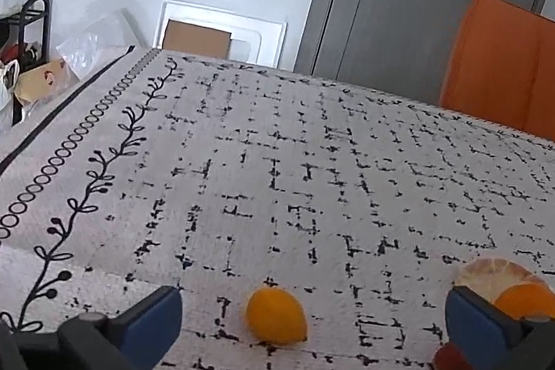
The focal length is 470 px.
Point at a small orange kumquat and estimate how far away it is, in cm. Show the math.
Pixel: (277, 315)
Endpoints: (244, 316), (306, 316)
Size in pixels = 306 − 244 = 62 px
Actual size ≈ 2.7 cm
Distance = focal length × actual size ÷ size in pixels = 470 × 2.7 ÷ 62 = 20.5 cm
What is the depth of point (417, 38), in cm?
168.9
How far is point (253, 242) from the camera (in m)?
0.25
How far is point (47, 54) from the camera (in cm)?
159.1
